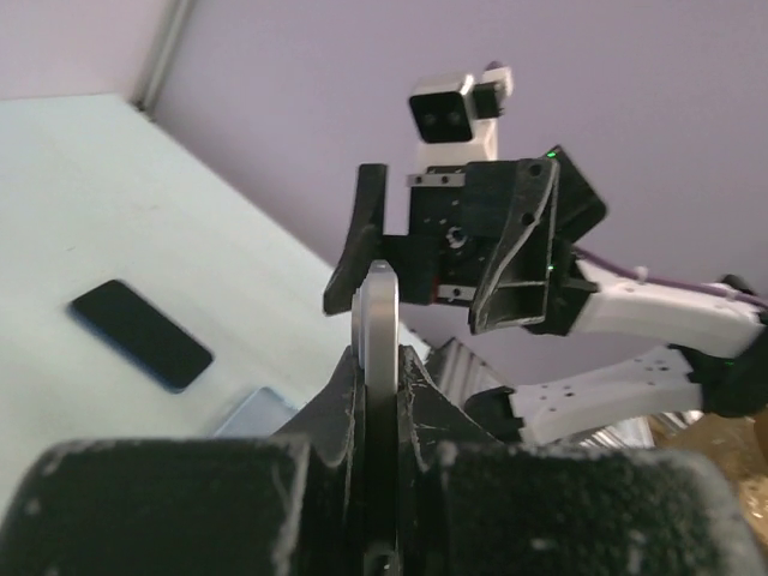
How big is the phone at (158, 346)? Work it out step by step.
Real size ≈ 14.5 cm
Edges: (90, 292), (196, 376)
Apparent size = sqrt((196 - 90)^2 + (376 - 292)^2) = 135 px
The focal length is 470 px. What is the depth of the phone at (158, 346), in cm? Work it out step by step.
Depth = focal length * real size / apparent size = 470 * 14.5 / 135 = 50.5 cm
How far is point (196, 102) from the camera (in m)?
0.831
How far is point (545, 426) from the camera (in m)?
0.529
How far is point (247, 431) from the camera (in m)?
0.509
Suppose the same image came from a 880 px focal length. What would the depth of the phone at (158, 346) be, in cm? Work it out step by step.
Depth = focal length * real size / apparent size = 880 * 14.5 / 135 = 94.5 cm
